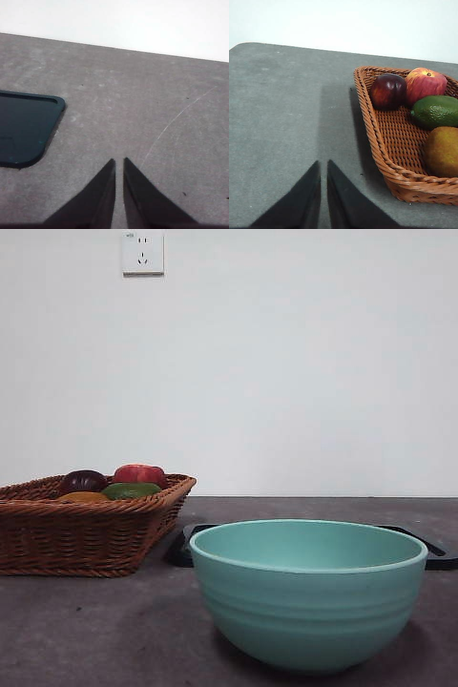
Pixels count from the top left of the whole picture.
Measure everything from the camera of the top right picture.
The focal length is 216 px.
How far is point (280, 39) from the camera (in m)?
0.693
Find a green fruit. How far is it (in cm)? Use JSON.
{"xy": [438, 111], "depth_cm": 32.4}
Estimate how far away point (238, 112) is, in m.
0.363
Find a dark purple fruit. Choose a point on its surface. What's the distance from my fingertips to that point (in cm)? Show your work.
Where the fingertips would meet: pixel (326, 166), depth ~ 12.3 cm
Dark purple fruit: pixel (388, 91), depth ~ 36.2 cm
Ahead = object depth - fingertip depth = 36.2 - 12.3 = 23.9 cm
Right of the fingertips ~ 10.6 cm
Down from the fingertips ~ -6.9 cm
Straight-line distance = sqrt(ahead**2 + right**2 + down**2) = sqrt(23.9**2 + 10.6**2 + (-6.9)**2) = 27.0 cm
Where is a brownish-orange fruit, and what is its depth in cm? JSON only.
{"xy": [449, 151], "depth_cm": 24.2}
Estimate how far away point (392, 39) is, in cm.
69.0
